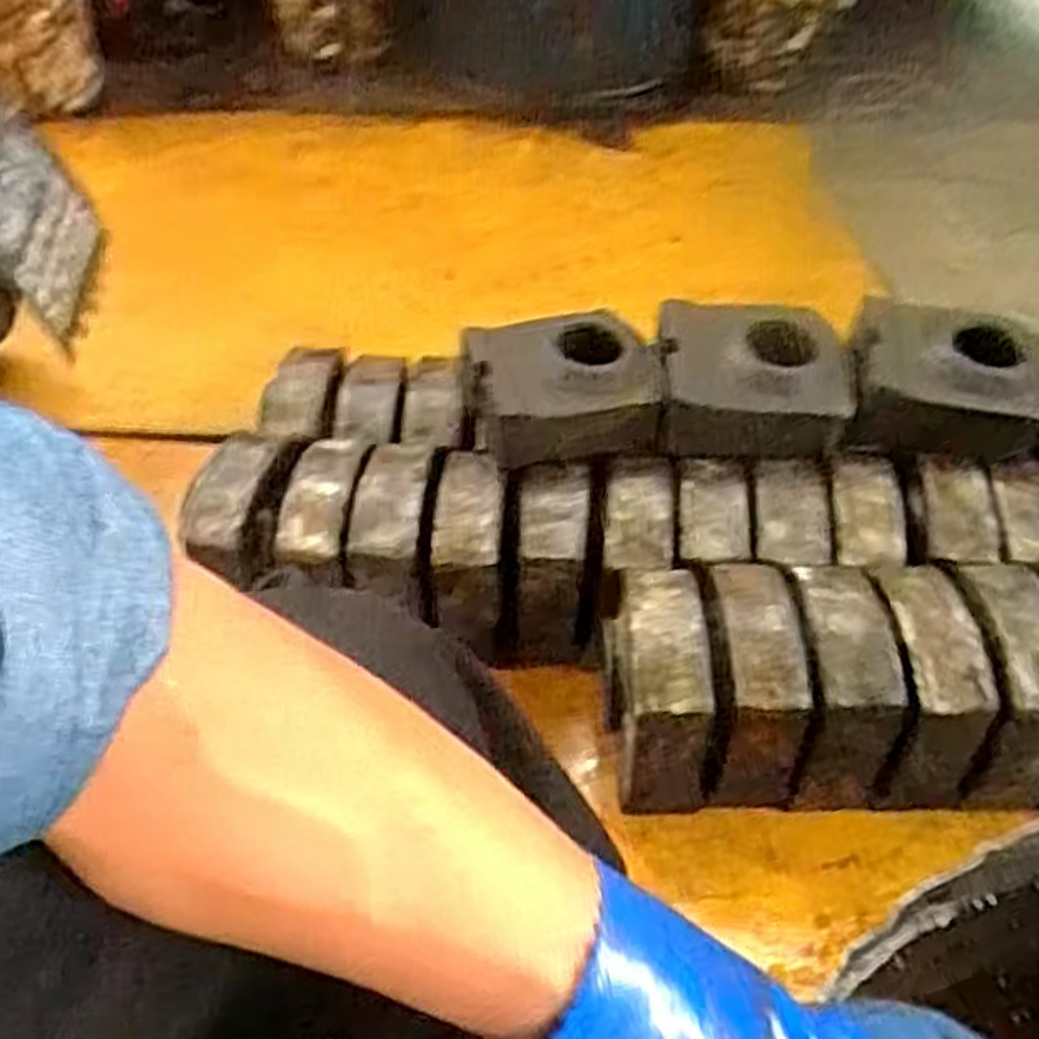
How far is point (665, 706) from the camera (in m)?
0.86
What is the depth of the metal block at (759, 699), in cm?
90.7
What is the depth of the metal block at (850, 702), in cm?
89.9
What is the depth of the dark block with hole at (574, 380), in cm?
104.3
